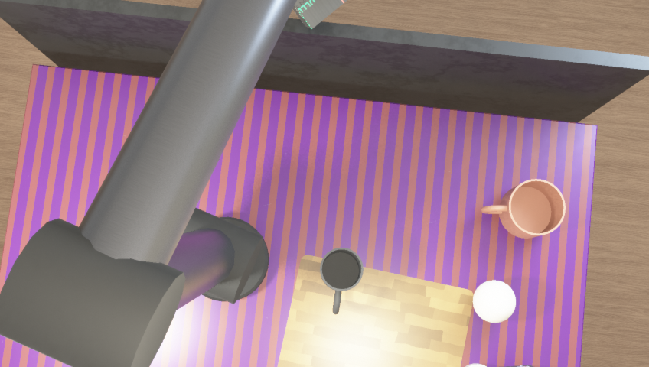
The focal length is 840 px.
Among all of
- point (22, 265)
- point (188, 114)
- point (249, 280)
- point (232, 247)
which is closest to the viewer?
point (22, 265)

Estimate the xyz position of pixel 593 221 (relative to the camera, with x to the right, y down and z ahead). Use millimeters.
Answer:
(730, 103, 2288)

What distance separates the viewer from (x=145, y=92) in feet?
4.623

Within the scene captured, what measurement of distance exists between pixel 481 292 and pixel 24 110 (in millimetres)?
1524

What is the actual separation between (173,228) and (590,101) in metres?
0.926

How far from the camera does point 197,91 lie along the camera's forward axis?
0.711 meters

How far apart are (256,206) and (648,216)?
134.4 cm

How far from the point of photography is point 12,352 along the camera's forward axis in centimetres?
135.5

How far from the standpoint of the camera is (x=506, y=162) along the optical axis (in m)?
1.393

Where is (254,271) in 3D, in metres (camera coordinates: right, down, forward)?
(-0.111, 0.140, 1.336)

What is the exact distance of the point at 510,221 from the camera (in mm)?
1318

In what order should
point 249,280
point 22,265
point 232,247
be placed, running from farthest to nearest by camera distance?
1. point 249,280
2. point 232,247
3. point 22,265

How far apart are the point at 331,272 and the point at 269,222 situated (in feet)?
0.429

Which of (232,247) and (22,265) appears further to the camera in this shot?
(232,247)

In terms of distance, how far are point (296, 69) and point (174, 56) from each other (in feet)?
2.209

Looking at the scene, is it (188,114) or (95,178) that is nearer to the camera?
(188,114)

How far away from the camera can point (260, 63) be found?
0.759m

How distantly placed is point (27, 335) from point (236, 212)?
0.753 metres

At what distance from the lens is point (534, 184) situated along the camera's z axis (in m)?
1.353

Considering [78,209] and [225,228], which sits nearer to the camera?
[225,228]

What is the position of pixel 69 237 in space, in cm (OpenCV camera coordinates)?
(-19.8, 4.2, 65.5)

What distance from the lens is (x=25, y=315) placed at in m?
0.629

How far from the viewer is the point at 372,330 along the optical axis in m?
1.358
